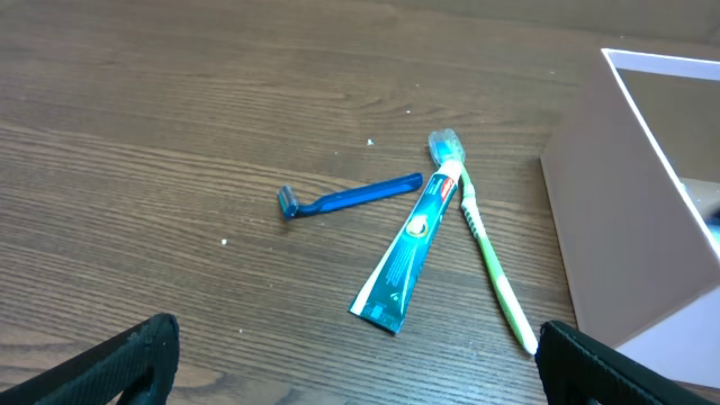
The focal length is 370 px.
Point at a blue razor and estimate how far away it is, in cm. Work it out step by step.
Location: (363, 195)
Edges: (279, 203), (416, 190)
Apparent size = sqrt((416 - 279)**2 + (203 - 190)**2) = 138 px
True size ~ 10.8 cm
Distance from the camera = focal length * true size / apparent size = 370 * 10.8 / 138 = 29.0 cm
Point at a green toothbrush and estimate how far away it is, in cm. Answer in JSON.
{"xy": [446, 146], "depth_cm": 31.1}
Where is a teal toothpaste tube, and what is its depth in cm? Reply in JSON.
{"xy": [378, 305], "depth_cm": 22.3}
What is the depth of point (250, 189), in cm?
29.0
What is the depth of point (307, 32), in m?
0.471
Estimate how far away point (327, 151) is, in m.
0.323
